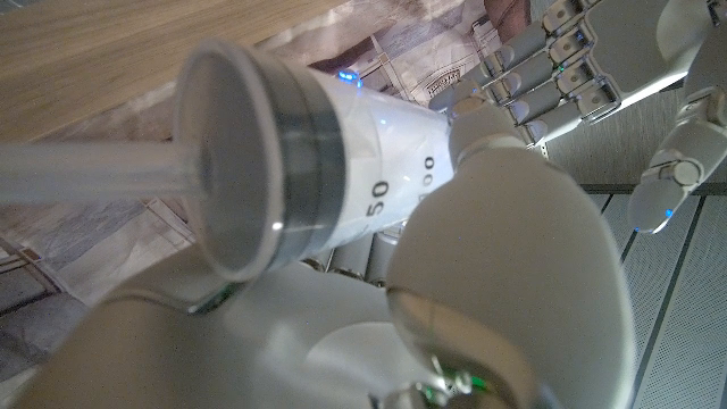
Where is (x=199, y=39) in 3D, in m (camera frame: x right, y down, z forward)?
(-0.248, -0.237, 0.373)

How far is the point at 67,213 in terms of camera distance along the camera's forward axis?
15.55 inches

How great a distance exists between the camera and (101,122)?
399 millimetres

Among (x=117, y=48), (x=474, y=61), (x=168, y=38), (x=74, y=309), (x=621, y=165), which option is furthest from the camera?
(x=621, y=165)

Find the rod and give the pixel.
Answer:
(92, 170)

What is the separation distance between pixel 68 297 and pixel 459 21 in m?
1.038

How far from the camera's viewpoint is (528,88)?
0.191m

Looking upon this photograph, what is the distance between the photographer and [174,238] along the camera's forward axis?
452 millimetres

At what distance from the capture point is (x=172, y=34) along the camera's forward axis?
32.8 cm

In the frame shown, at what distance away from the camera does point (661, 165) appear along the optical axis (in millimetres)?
139

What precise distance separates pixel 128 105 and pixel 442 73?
718 mm

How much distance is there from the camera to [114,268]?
0.435 metres

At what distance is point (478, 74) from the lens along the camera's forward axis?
20.2cm

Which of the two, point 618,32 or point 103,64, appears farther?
point 103,64

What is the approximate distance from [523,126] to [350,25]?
1.849 feet

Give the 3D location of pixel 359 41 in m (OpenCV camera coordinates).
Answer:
(-0.020, -0.388, 0.620)

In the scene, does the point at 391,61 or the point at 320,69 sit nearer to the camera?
the point at 320,69

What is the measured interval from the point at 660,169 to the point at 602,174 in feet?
7.303

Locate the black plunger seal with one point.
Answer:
[302, 148]
